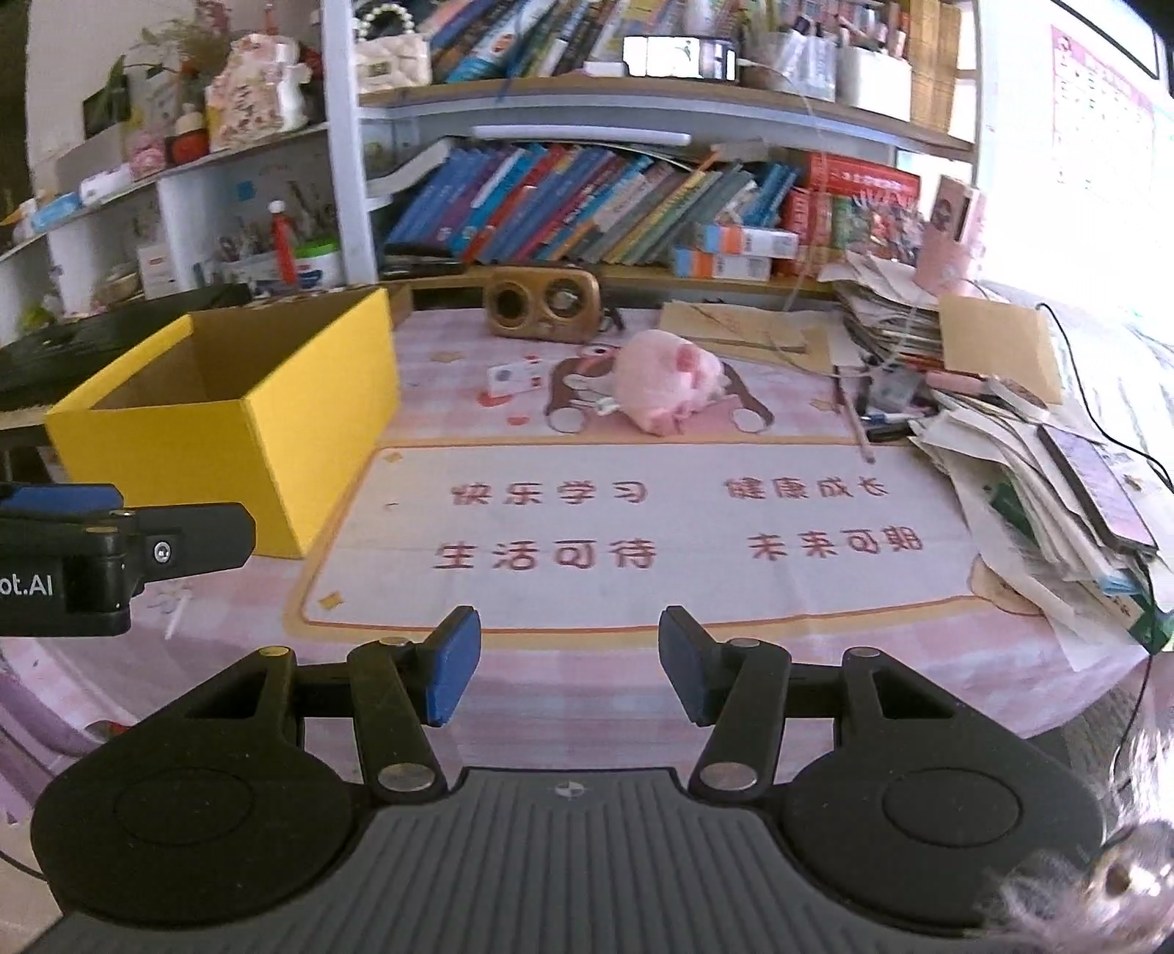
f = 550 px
The side of the image the pink plush pig at column 662, row 379 must move toward to reach the yellow cardboard box at column 266, row 405 is the left.
The side of the image the yellow cardboard box at column 266, row 405 must move toward to reach the gold speaker at column 540, row 303 is the right.
toward the gold speaker at column 540, row 303, the camera-relative depth direction for the yellow cardboard box at column 266, row 405: farther
Pushing the pink plush pig at column 662, row 379 to the yellow cardboard box at column 266, row 405 moves it, in depth from the camera, closer
